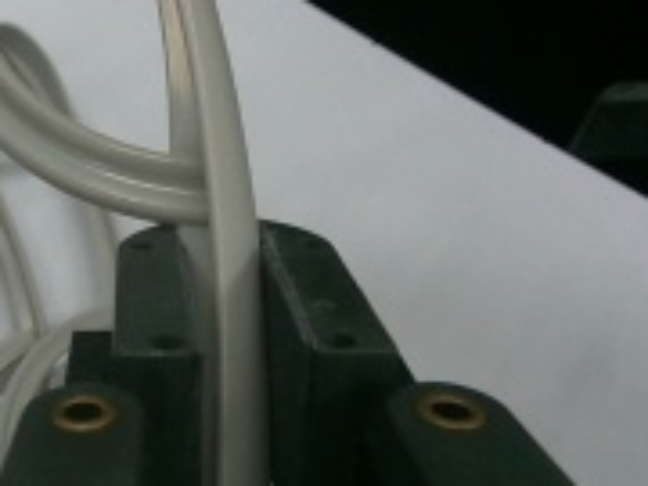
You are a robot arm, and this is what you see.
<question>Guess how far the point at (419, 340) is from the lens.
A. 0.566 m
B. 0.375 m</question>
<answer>B</answer>
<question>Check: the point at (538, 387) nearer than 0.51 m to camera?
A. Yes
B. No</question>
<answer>A</answer>
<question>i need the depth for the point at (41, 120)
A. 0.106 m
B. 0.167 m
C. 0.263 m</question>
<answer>A</answer>
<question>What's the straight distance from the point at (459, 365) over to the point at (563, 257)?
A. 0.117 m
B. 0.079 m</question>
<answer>A</answer>
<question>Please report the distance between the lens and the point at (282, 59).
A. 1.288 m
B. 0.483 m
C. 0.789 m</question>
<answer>B</answer>
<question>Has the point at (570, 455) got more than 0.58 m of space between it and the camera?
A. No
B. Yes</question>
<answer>A</answer>
